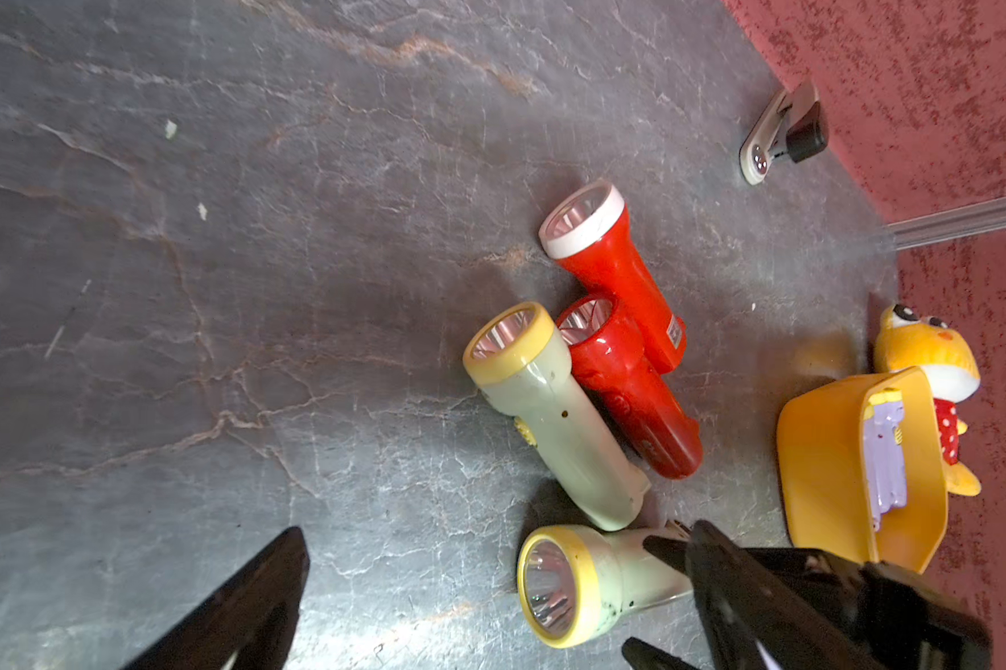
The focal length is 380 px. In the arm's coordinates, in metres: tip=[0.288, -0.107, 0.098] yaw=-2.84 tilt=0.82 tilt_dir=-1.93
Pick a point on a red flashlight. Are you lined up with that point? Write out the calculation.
Red flashlight: at (613, 369)
Where the gripper would land if lowered vertically: (388, 475)
Offset right in the image ≈ 0.103 m
Offset up in the image ≈ 0.044 m
Image right, in the arm's axes = (cos(yaw), sin(yaw)) = (cos(-2.84), sin(-2.84)) = (-0.955, -0.297)
Image up, in the arm's axes = (-sin(yaw), cos(yaw)) = (0.297, -0.955)
Move = offset right × image right + offset up × image up = 0.103 × (-0.955, -0.297) + 0.044 × (0.297, -0.955) = (-0.085, -0.073) m
Target = tip + move = (0.288, -0.107) + (-0.085, -0.073) = (0.203, -0.180) m
Length of the move = √((-0.085)² + (-0.073)²) = 0.112 m
Lined up (within 0.02 m)? 0.112 ≥ 0.02, so no
